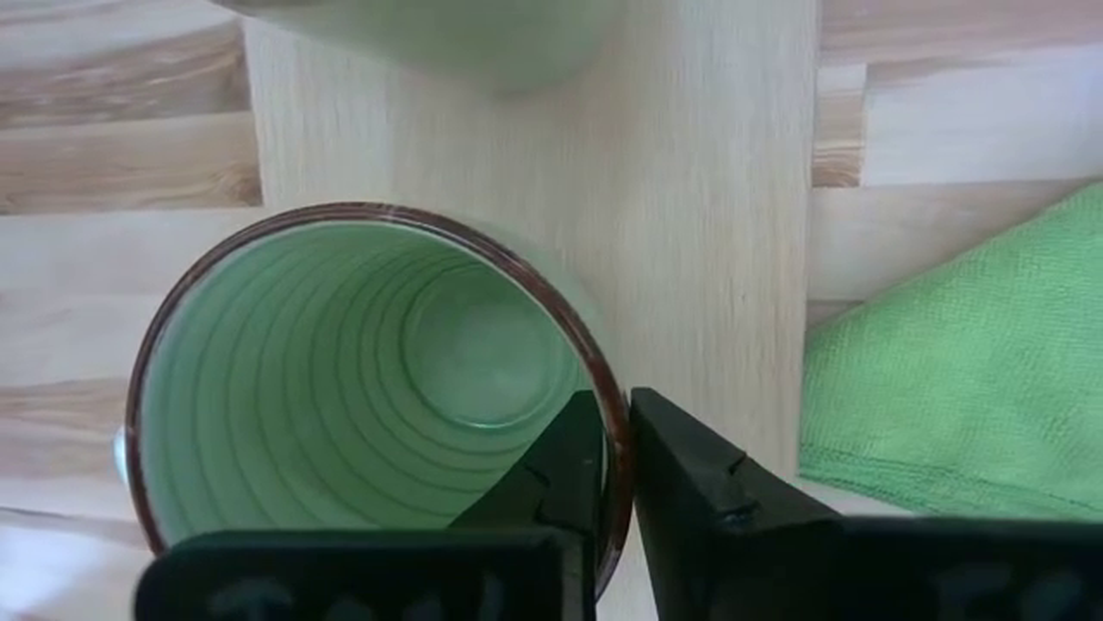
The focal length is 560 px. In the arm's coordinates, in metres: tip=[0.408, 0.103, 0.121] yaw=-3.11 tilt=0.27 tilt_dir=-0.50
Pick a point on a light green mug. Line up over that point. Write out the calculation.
Light green mug: at (369, 352)
Going straight down, the gripper lands at: (644, 309)
Error right in the image ≈ -0.075 m
Error up in the image ≈ -0.006 m
Image right, in the arm's axes = (cos(yaw), sin(yaw)) = (cos(-3.11), sin(-3.11)) = (-1.000, -0.032)
Image up, in the arm's axes = (-sin(yaw), cos(yaw)) = (0.032, -1.000)
Move = error right × image right + error up × image up = -0.075 × (-1.000, -0.032) + (-0.006) × (0.032, -1.000) = (0.075, 0.008) m
Target = tip + move = (0.408, 0.103) + (0.075, 0.008) = (0.483, 0.111) m
Distance to move = √(0.075² + 0.008²) = 0.075 m
Lined up before moving (within 0.02 m)? 0.075 ≥ 0.02, so no
